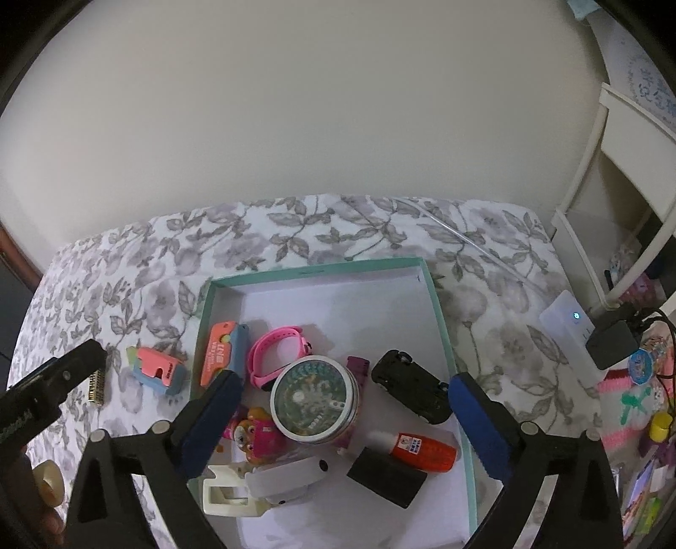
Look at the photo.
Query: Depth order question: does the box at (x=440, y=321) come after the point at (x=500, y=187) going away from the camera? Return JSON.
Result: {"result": false}
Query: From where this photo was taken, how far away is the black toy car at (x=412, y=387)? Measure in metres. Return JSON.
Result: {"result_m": 0.193}
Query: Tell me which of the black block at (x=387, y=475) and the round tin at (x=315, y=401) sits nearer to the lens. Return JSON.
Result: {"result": "black block"}
